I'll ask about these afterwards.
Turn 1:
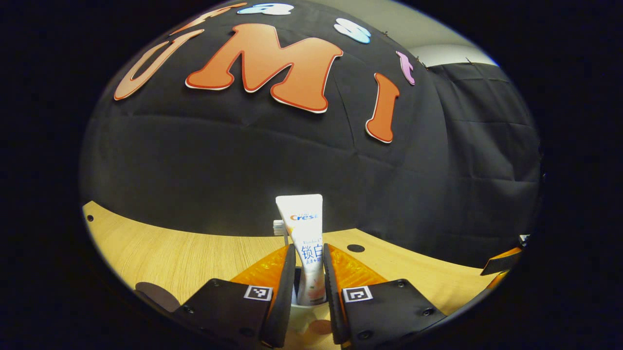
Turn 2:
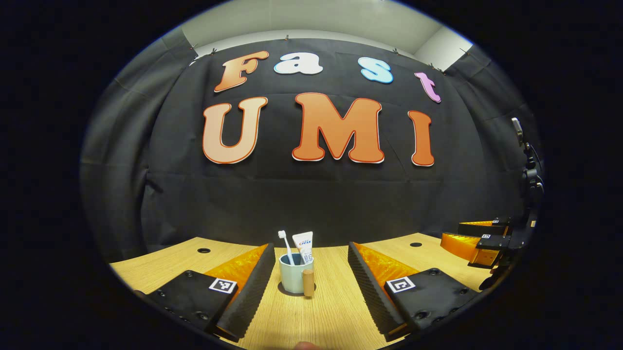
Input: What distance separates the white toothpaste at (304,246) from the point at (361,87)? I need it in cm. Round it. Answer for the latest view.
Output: 78 cm
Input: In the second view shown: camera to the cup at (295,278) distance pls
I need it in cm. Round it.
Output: 29 cm
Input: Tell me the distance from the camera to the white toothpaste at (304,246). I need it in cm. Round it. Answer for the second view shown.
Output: 32 cm
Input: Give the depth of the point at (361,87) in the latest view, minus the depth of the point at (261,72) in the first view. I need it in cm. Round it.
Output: 32 cm
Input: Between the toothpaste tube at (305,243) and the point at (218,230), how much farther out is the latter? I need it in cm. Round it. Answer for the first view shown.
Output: 21 cm
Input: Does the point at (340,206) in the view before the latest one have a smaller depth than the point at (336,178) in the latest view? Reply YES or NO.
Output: YES
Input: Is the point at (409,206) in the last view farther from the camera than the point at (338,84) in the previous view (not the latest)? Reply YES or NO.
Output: YES
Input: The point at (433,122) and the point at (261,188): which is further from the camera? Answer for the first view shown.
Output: the point at (433,122)
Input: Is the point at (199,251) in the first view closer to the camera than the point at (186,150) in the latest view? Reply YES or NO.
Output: YES
